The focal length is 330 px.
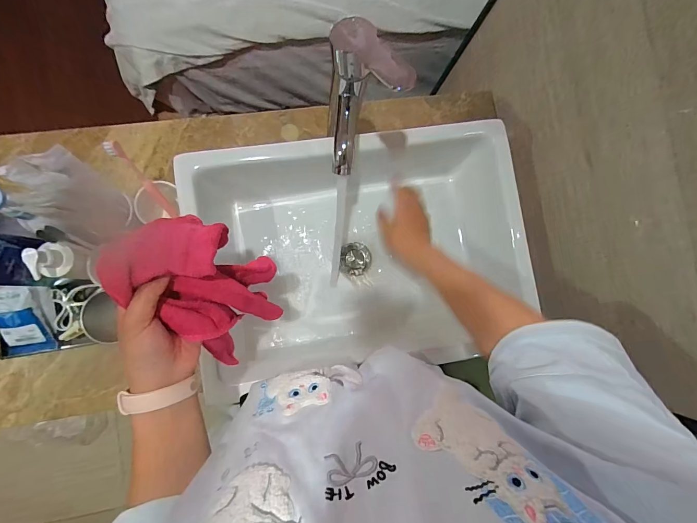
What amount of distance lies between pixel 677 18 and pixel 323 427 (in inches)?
21.61

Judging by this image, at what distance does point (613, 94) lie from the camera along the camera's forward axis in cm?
45.5

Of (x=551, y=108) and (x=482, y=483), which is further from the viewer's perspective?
(x=551, y=108)

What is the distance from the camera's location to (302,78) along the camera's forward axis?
88.7cm

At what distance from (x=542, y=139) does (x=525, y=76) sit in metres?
0.122

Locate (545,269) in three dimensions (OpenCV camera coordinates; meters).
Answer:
(0.363, 0.016, 0.622)

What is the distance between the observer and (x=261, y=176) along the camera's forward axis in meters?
0.574

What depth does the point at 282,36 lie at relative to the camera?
0.791 metres

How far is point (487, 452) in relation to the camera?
0.186 m

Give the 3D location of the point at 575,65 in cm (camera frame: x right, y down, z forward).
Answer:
(33.4, -28.8, 50.5)

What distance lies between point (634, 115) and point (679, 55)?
68 mm

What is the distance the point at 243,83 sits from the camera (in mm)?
908

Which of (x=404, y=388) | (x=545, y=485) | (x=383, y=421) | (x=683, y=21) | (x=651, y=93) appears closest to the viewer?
(x=545, y=485)

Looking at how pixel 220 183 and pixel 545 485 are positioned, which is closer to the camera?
pixel 545 485

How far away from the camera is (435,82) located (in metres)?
0.952

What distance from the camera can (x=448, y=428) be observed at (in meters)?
0.206

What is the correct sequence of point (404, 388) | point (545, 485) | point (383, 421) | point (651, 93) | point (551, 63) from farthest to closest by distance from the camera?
point (551, 63)
point (651, 93)
point (404, 388)
point (383, 421)
point (545, 485)

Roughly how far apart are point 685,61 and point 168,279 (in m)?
0.574

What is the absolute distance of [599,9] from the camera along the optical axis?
45.9 cm

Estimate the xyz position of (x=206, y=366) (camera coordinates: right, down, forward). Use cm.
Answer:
(-19.8, 14.5, 45.4)

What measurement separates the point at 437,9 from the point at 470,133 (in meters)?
0.472

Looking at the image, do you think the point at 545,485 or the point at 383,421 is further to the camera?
the point at 383,421

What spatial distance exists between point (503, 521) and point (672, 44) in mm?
511
